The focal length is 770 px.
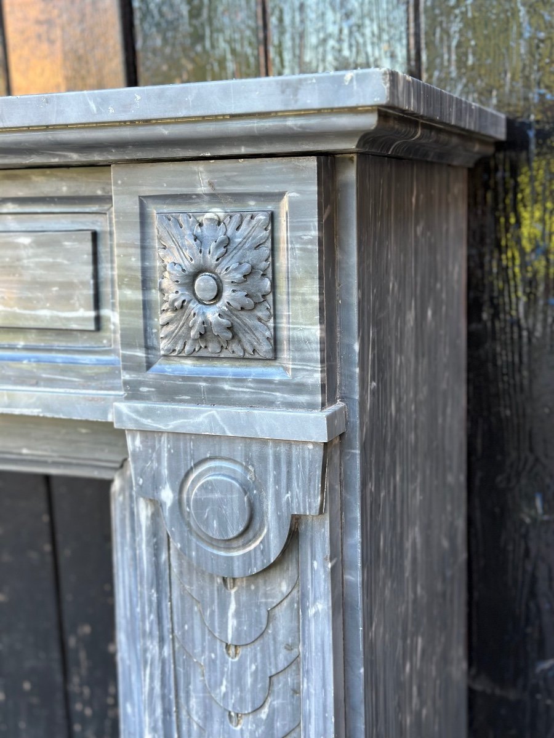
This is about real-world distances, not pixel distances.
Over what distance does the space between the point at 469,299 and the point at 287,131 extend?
1.39 ft

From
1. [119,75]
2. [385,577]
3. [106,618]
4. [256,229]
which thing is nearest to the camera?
[256,229]

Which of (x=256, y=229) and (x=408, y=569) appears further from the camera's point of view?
(x=408, y=569)

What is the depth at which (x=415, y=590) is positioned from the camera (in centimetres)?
69

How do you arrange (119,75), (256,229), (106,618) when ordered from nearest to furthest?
(256,229) → (119,75) → (106,618)

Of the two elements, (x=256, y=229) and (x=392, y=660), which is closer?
(x=256, y=229)

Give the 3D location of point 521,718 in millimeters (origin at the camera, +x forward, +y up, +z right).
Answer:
(867, -394, 275)

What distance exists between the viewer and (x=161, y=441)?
0.56m

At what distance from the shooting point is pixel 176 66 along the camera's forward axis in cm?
88

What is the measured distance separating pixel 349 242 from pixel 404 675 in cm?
38

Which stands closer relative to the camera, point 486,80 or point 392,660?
point 392,660

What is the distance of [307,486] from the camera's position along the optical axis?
521 mm

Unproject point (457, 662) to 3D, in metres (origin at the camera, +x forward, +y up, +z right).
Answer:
(0.84, -0.32, 0.20)

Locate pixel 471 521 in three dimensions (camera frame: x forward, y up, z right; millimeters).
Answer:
(859, -171, 217)

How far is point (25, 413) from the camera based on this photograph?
621 millimetres

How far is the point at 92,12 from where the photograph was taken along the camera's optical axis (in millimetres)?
888

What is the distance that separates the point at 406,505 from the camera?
0.65 meters

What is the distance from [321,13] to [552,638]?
720mm

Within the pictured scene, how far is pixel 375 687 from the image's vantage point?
59 centimetres

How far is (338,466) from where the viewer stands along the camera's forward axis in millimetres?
540

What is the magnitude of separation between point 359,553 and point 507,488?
346 millimetres

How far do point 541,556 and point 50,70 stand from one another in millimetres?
797

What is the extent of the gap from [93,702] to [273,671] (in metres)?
0.63
